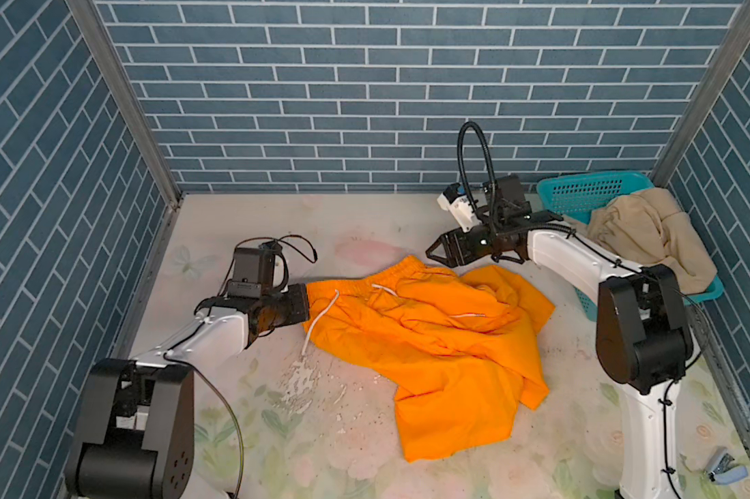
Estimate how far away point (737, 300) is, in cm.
97.3
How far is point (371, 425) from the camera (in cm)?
87.9
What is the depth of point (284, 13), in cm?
93.9
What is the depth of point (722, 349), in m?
1.024
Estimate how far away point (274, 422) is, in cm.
88.6
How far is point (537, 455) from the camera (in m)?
0.847
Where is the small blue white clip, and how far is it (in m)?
(725, 471), 0.810 m
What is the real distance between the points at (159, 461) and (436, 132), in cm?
87.4
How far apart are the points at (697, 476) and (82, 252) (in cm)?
113.7
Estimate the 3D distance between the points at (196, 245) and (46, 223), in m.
0.351
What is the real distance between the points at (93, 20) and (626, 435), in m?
1.111
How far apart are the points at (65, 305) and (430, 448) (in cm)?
68.0
